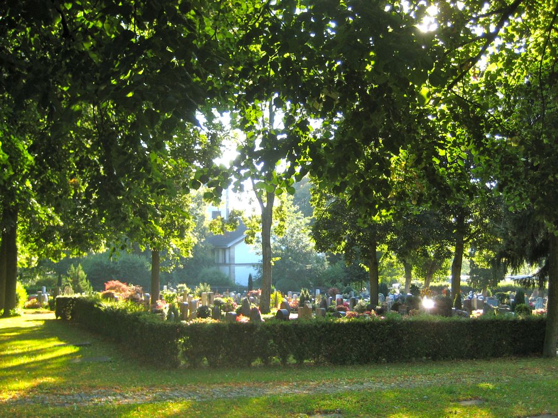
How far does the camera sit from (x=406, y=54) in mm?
5423

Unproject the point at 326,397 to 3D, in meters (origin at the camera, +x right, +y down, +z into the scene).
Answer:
(0.84, 3.31, 9.64)

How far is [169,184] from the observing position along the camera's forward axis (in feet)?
29.8

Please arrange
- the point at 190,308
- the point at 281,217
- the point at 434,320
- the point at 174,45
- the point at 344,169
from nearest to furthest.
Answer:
the point at 174,45
the point at 344,169
the point at 434,320
the point at 190,308
the point at 281,217

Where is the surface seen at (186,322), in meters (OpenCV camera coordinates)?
(-2.44, 3.00, 14.56)

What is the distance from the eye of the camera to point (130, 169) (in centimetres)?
810

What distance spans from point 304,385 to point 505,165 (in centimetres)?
597

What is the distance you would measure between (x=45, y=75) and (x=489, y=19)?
7962 mm

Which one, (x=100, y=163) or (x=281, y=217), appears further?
(x=281, y=217)

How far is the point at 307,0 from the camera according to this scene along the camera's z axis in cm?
629

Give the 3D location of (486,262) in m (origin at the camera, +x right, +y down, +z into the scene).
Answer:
(10.56, 2.73, 27.92)

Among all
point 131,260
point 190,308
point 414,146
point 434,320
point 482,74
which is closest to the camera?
point 414,146

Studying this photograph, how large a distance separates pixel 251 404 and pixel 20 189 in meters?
9.28

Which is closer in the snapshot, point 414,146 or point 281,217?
point 414,146

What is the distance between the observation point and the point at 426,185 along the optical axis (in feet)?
29.7

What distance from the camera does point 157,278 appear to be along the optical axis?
2803cm

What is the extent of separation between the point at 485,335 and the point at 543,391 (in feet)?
21.1

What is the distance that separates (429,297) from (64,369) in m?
24.7

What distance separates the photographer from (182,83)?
17.5 ft

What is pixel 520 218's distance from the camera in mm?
18762

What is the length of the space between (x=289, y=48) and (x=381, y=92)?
1.35 meters

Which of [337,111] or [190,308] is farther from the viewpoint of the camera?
[190,308]

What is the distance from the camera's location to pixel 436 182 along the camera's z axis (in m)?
8.78
